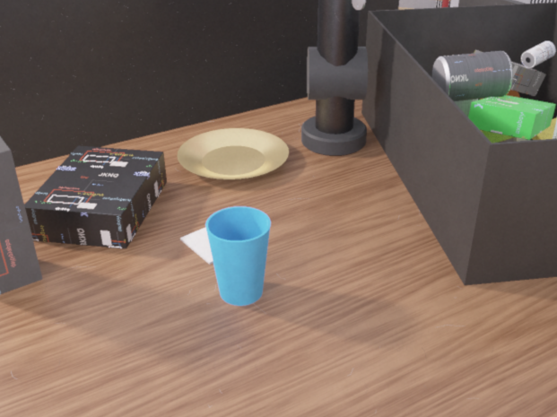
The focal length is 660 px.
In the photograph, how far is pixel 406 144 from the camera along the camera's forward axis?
1.143m

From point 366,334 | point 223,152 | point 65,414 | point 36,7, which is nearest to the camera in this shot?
point 65,414

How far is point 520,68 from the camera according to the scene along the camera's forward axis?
1.264m

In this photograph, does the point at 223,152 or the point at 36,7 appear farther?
the point at 36,7

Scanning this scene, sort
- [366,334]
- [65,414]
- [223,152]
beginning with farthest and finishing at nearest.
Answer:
[223,152] → [366,334] → [65,414]

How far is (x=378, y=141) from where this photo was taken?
1317mm

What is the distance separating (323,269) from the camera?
968mm

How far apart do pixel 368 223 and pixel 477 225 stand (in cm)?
22.3

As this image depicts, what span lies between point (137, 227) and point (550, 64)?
934mm

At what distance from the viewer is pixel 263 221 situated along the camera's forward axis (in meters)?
0.889

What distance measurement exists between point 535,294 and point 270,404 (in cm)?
41.1

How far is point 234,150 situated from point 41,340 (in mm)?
564

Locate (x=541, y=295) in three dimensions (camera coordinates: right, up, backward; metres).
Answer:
(0.361, -0.120, -0.914)

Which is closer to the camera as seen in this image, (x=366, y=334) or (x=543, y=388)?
(x=543, y=388)

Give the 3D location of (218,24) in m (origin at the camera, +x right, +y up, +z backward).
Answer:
(-0.145, 0.443, -1.603)

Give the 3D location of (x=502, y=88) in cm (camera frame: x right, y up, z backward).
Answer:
(35.9, 19.3, -106.6)

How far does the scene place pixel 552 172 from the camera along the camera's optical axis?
85.2 centimetres

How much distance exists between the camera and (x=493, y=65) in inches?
41.49

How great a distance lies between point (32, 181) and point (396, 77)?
0.675m

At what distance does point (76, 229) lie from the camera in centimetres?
100.8

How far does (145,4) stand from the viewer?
1.488 meters

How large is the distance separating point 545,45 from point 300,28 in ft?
2.133

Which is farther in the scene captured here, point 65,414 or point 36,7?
point 36,7
